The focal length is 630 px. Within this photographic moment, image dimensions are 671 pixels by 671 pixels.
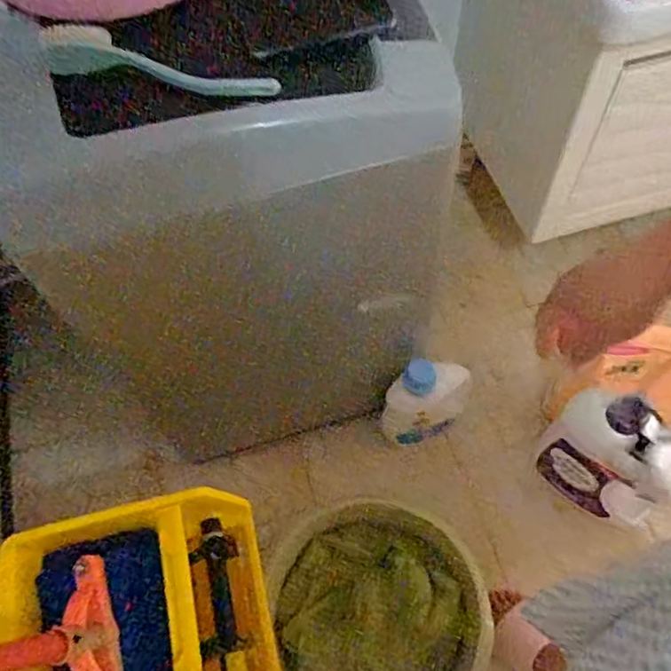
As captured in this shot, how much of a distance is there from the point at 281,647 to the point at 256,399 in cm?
46.5

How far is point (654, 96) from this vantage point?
1.05 metres

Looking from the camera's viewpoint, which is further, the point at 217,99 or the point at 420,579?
the point at 420,579

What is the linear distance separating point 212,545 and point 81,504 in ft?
1.77

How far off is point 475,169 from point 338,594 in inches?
33.42

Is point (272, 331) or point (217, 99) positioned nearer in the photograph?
point (217, 99)

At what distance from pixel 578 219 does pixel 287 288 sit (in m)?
0.64

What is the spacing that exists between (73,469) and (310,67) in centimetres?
88.1

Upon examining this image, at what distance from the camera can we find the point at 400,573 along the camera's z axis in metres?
1.11

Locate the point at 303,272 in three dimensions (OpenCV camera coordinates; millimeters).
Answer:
(-63, -123, 1233)

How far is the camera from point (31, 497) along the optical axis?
116.3 centimetres

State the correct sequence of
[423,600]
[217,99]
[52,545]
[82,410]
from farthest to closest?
1. [82,410]
2. [423,600]
3. [52,545]
4. [217,99]

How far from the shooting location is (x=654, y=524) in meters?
1.17

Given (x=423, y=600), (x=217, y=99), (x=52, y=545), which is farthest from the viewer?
(x=423, y=600)

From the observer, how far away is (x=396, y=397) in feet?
4.18

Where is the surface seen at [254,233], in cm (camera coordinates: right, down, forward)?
(-15.6, -19.5, 120.8)

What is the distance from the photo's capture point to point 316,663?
1029mm

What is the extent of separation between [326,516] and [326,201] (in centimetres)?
57.7

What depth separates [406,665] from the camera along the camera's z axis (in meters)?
1.05

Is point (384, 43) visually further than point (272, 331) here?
No

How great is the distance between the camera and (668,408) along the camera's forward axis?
4.578 feet

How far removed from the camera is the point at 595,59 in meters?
0.97

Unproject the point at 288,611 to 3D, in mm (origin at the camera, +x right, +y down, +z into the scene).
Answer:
(-80, 464, 1056)
